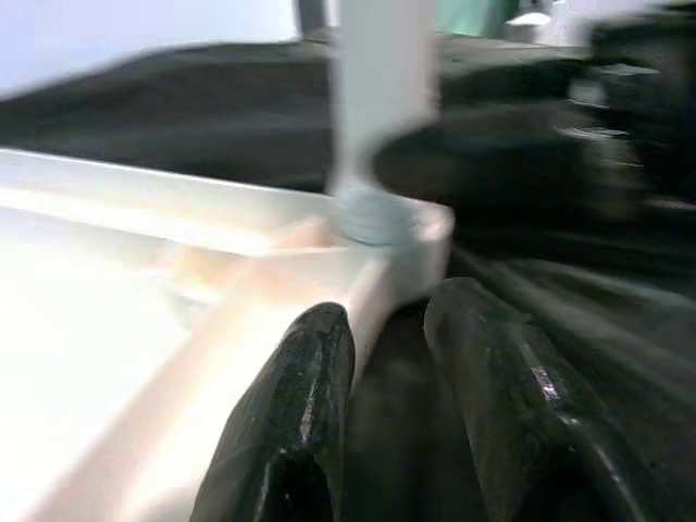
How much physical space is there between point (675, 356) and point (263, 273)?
0.154 metres

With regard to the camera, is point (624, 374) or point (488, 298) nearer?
point (488, 298)

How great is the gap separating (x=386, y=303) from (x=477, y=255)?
54 millimetres

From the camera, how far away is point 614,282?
0.186m

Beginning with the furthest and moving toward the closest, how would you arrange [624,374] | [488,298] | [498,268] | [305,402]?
[498,268] > [624,374] > [488,298] > [305,402]

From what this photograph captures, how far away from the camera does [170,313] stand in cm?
18.3

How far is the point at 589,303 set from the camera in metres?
0.177

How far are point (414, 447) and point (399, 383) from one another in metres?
0.024

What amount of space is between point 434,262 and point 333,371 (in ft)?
0.404

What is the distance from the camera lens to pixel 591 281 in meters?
0.187

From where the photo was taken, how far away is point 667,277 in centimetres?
18.5

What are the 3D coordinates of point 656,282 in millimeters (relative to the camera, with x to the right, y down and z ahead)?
(128, 8, 184)

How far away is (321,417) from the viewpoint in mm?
62

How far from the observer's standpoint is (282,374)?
67 millimetres

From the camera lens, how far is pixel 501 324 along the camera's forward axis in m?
0.073

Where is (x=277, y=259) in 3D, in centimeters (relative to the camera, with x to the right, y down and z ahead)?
(-3.0, -0.1, 17.4)

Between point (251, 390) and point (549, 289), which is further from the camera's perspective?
point (549, 289)

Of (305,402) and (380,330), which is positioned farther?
(380,330)

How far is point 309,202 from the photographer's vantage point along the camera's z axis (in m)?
0.199

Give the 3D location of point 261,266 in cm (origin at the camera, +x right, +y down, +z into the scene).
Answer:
(-3.6, 0.2, 17.4)

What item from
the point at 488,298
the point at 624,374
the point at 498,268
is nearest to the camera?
the point at 488,298

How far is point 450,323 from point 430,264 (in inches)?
3.96
